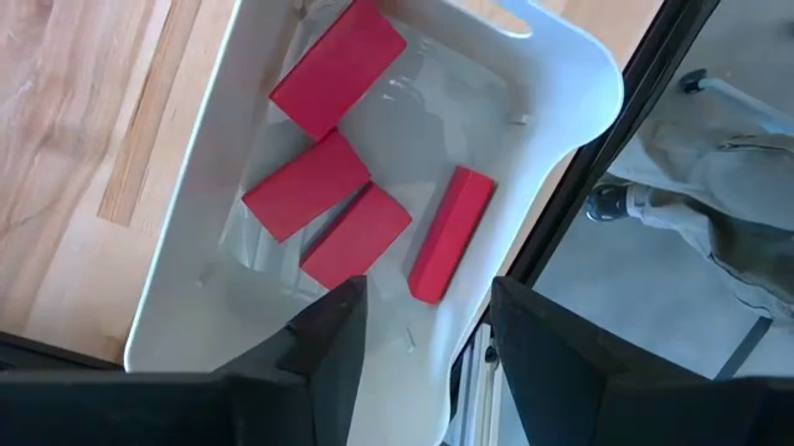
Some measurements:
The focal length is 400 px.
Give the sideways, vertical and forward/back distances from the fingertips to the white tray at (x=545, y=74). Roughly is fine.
6 cm right / 6 cm up / 10 cm forward

